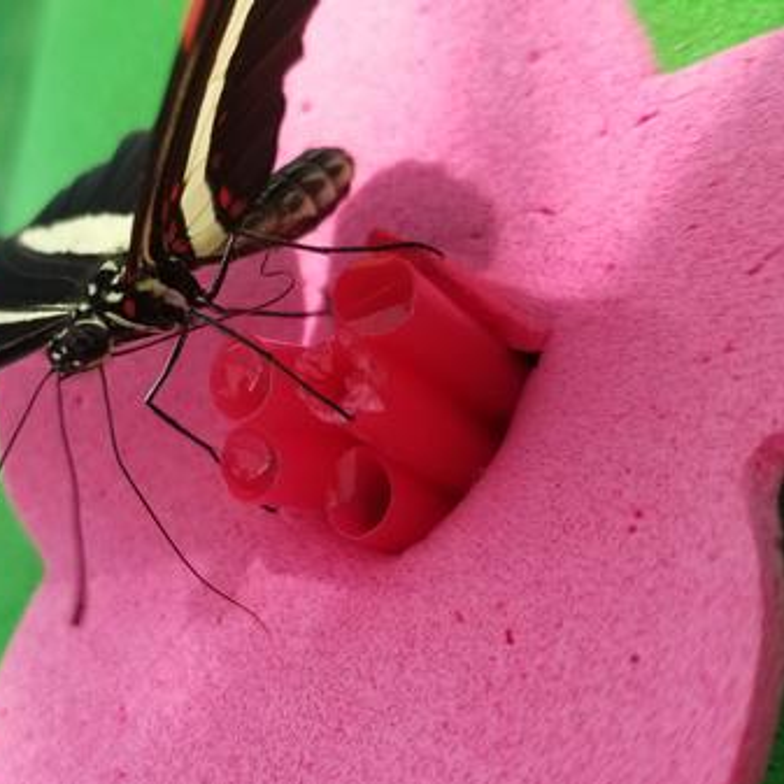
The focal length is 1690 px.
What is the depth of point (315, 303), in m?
0.12
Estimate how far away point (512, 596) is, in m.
0.10
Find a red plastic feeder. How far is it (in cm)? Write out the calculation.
Pixel: (389, 394)
Opposite edges: (238, 499), (512, 310)
Apparent span = sqrt((512 - 238)**2 + (499 - 310)**2) = 333 px
True span ~ 2.2 cm
Distance = focal length * true span / apparent span = 1690 * 2.2 / 333 = 11.2 cm
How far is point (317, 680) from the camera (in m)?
0.11
